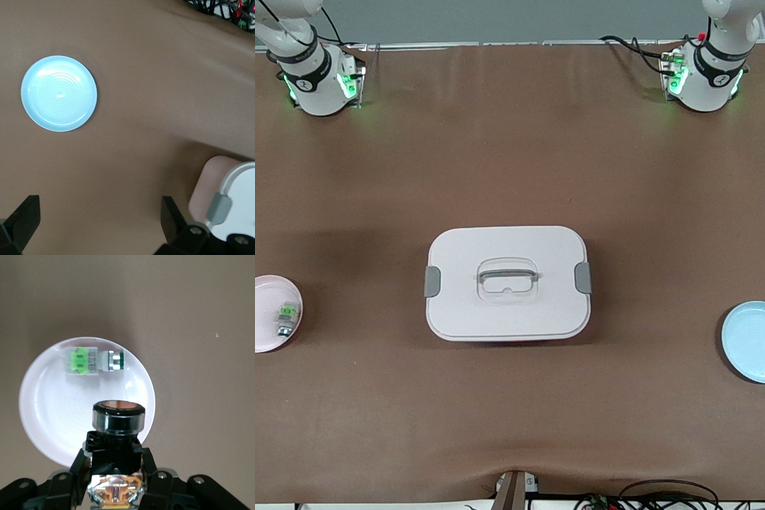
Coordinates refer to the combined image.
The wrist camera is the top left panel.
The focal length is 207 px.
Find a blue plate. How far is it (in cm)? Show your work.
Pixel: (59, 94)
Edge pixels: (20, 93), (97, 93)
Span in the image = 97 - 20 = 77 px
Real span ≈ 18.7 cm
Distance = focal length × real span / span in the image = 207 × 18.7 / 77 = 50.3 cm
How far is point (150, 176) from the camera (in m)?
0.57
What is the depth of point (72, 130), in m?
0.54
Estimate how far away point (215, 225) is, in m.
0.43
